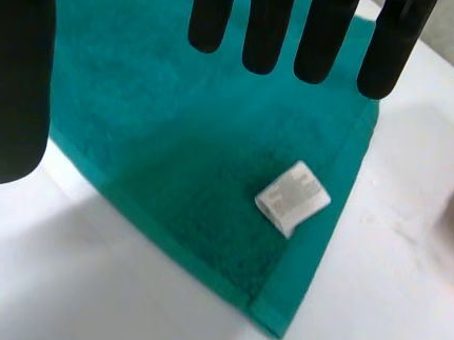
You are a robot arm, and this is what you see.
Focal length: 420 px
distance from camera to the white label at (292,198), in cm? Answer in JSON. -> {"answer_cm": 21.1}
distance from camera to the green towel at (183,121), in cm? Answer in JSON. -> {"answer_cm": 22.3}
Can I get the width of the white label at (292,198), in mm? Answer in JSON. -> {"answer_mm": 26}
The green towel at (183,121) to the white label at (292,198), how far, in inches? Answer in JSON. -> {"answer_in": 2.7}
